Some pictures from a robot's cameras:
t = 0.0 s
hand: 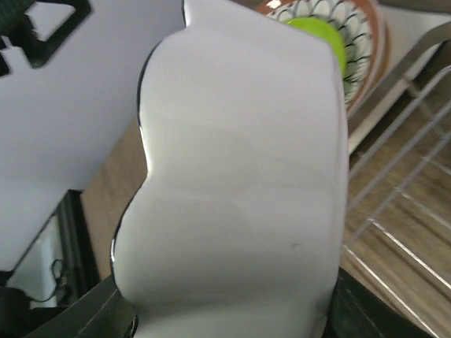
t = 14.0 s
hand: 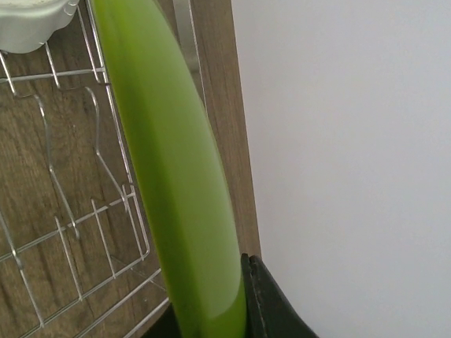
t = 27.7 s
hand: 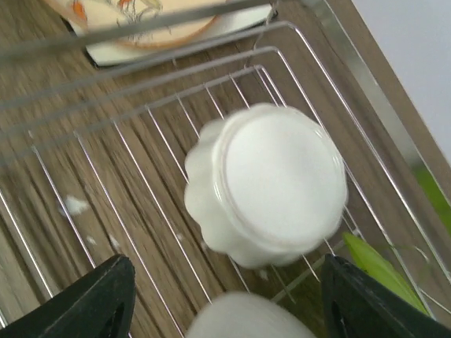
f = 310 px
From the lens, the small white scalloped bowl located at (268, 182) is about 9.0 inches away.
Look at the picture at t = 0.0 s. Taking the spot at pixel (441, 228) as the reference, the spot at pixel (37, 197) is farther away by 17.7 inches.
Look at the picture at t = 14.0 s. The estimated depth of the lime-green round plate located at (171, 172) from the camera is 2.3 inches.
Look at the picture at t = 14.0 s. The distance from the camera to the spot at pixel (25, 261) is 9.2 inches.
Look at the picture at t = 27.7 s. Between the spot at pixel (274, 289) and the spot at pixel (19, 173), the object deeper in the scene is the spot at pixel (274, 289).
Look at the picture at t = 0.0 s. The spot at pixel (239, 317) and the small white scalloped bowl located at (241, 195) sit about 1.1 inches from each other.
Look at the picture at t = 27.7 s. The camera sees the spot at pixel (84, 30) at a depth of 10.1 inches.
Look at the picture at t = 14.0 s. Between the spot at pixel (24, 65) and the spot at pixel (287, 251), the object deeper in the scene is the spot at pixel (287, 251).
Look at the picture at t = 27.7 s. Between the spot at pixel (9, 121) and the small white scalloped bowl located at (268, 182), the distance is 8.2 inches.
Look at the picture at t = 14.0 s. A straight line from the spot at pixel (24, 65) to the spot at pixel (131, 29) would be 8.4 inches long.
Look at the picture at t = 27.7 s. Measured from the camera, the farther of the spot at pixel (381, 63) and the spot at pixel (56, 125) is the spot at pixel (381, 63).
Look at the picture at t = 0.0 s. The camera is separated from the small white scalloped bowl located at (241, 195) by 2.7 inches.
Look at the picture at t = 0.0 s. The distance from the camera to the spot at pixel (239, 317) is 2.8 inches.
